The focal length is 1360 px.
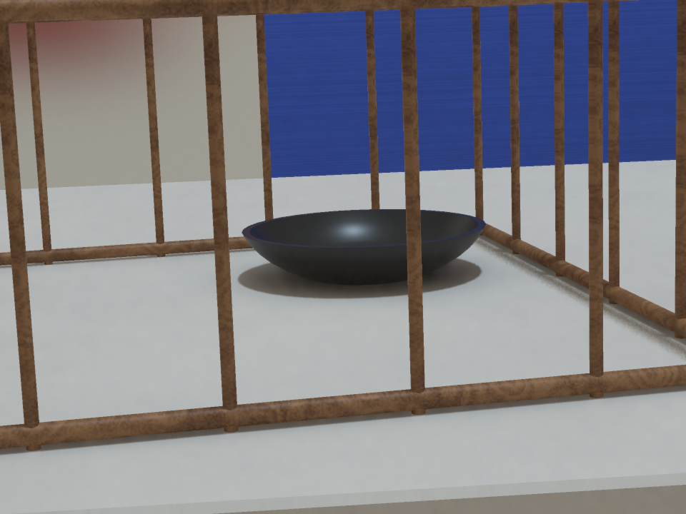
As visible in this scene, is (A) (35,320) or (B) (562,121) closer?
(A) (35,320)

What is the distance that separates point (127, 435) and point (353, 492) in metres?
0.07

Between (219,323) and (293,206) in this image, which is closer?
(219,323)

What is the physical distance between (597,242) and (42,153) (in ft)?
0.99

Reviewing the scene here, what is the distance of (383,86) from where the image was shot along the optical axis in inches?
56.72

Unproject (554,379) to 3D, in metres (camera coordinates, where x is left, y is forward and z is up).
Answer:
(-0.055, 0.354, -0.032)

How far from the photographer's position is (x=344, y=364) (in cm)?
40.1

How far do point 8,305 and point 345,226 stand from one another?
147mm

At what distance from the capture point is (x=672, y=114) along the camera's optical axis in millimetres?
1470

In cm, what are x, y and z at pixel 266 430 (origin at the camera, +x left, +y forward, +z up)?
(1.9, 34.0, -4.3)

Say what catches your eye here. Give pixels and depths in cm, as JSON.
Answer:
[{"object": "bowl", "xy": [360, 233], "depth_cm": 57.3}]

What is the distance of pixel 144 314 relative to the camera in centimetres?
47.9

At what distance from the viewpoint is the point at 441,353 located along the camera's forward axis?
1.345ft

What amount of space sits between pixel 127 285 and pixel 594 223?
0.24 m

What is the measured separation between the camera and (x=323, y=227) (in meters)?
0.57

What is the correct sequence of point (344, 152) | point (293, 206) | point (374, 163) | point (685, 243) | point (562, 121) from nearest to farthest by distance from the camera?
point (685, 243) → point (562, 121) → point (374, 163) → point (293, 206) → point (344, 152)

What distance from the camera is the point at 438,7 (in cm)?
60.0

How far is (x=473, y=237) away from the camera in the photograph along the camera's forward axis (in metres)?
0.51
